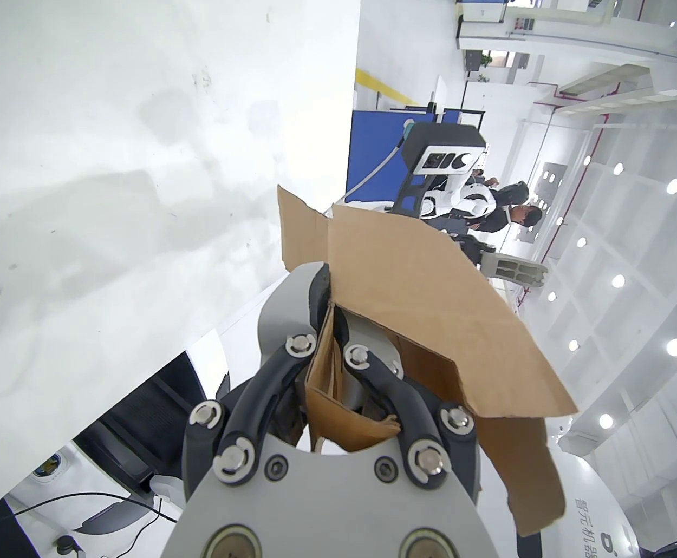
Question: depth from camera for the surface at [481, 84]
Answer: Somewhere near 6168 millimetres.

Question: depth from camera for the surface at [342, 483]
Answer: Somewhere near 55 millimetres.

Question: depth from camera for the surface at [66, 153]
Answer: Somewhere near 165 millimetres.

Question: depth from camera for the surface at [585, 125]
Answer: Somewhere near 5806 millimetres.

Question: depth from camera for the surface at [44, 309]
Answer: Somewhere near 172 millimetres.

Question: depth from camera for the surface at [390, 451]
Answer: Somewhere near 61 millimetres.

